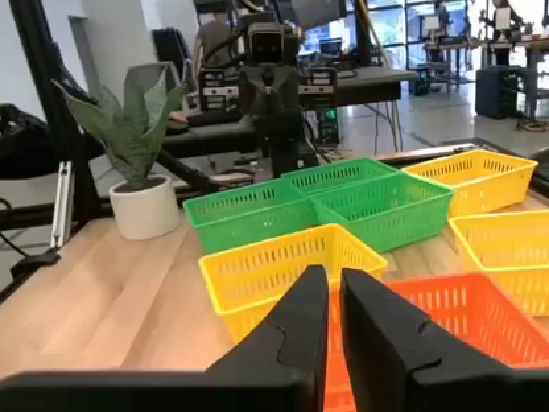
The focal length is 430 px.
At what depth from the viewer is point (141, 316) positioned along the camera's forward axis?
1.497 feet

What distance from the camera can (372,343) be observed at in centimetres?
7.9

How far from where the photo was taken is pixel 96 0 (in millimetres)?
4169

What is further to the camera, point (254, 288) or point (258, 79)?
point (258, 79)

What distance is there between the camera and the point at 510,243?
43.7 cm

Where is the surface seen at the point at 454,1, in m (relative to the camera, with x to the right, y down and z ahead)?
(1.923, -2.175, 4.439)

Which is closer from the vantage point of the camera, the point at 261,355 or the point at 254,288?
the point at 261,355

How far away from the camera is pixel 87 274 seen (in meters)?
0.572

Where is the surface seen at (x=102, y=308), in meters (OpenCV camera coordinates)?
(-0.190, 0.114, 0.483)

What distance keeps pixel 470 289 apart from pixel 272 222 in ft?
0.940

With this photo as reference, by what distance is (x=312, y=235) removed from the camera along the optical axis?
18.15 inches

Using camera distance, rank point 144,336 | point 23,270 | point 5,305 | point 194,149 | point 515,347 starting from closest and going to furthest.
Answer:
point 515,347 < point 144,336 < point 5,305 < point 23,270 < point 194,149

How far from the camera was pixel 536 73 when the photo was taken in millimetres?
4128

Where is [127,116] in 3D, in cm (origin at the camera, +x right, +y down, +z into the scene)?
(-21.2, -12.9, 63.0)

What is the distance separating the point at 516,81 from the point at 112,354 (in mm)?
4909

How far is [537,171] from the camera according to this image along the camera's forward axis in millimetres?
648

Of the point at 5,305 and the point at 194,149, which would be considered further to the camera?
the point at 194,149

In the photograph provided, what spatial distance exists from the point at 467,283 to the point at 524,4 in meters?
5.030

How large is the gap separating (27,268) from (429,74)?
16.190 feet

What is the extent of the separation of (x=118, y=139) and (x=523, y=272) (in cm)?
54.1

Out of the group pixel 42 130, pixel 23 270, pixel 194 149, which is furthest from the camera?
pixel 194 149

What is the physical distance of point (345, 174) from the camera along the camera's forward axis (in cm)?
69.3
